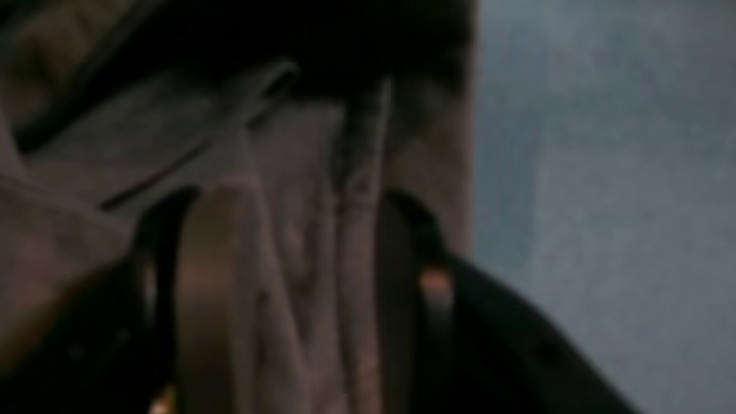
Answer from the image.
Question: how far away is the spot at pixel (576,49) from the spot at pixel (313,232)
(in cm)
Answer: ~6.9 cm

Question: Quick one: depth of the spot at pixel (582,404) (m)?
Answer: ~0.069 m

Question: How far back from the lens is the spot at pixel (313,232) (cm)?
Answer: ~15.6 cm

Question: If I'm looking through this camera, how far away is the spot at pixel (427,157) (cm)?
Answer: ~15.5 cm

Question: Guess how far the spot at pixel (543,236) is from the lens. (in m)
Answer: ~0.160 m

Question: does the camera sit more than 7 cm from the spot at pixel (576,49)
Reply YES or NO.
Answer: YES

